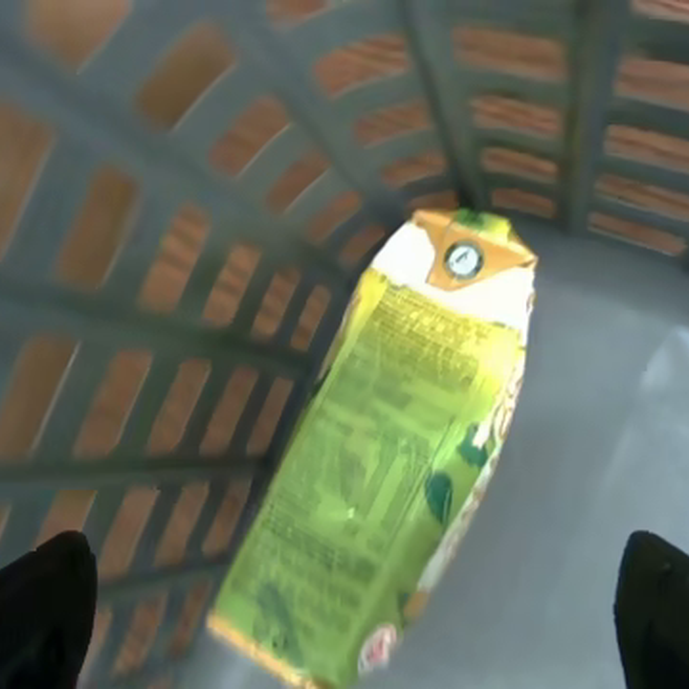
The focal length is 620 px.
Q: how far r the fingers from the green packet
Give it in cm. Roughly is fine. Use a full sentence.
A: The green packet is located 8 centimetres from the end effector's fingertips.
